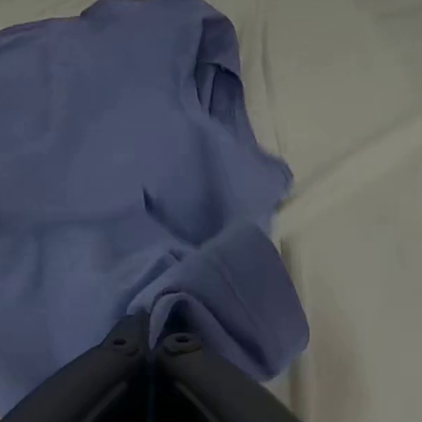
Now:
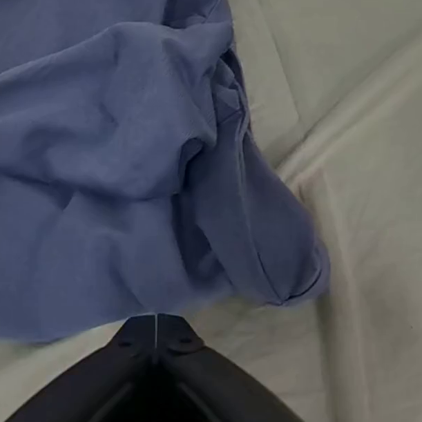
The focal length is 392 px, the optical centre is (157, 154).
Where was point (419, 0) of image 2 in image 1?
[390, 108]
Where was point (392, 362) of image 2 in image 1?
[330, 349]
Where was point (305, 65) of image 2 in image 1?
[295, 154]
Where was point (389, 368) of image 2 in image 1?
[327, 352]
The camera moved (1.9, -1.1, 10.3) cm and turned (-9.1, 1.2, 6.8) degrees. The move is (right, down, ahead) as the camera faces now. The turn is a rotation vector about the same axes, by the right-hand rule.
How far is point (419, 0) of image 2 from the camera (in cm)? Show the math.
In image 1: (390, 108)
Lens distortion: too large to triangulate
Depth ~ 24.3 cm
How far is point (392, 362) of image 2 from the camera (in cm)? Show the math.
In image 1: (330, 349)
Lens distortion: too large to triangulate
Depth ~ 12.7 cm
